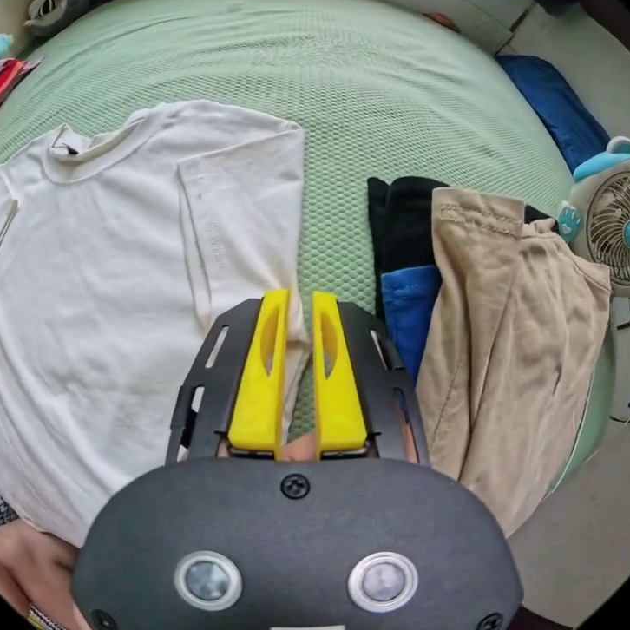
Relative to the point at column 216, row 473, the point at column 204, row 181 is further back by 6 inches.
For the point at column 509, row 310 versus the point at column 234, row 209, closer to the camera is the point at column 509, row 310.
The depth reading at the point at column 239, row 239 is 8 inches.
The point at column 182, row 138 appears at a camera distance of 8 inches.
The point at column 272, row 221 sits 9 inches from the camera.
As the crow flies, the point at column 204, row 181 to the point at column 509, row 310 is 11 inches.
